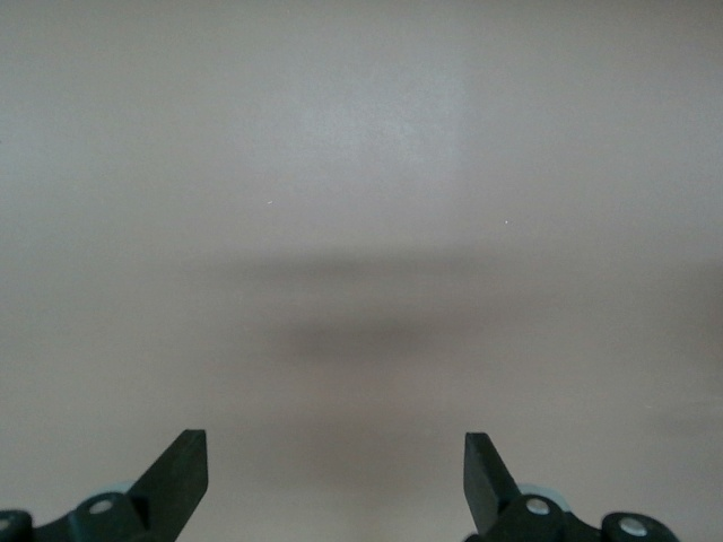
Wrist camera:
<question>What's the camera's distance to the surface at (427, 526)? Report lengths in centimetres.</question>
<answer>60.6 centimetres</answer>
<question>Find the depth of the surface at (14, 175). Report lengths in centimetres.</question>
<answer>50.3 centimetres</answer>
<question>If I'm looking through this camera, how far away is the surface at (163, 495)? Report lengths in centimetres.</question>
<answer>11.8 centimetres</answer>
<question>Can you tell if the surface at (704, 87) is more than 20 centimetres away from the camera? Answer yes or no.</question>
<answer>yes</answer>
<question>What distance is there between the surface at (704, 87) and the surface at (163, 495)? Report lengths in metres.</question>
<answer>0.619 metres</answer>
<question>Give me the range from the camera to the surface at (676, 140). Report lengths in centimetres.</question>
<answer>49.0 centimetres</answer>
